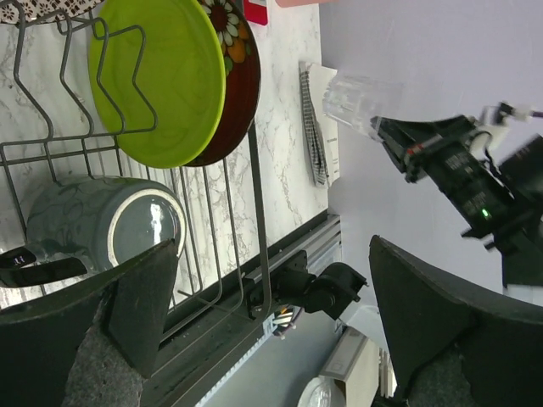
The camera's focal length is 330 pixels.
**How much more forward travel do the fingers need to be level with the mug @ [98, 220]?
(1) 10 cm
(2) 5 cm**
(2)

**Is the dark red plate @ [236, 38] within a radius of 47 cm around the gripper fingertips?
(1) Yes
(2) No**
(1)

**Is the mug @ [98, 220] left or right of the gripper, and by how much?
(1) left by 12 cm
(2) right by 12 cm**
(1)

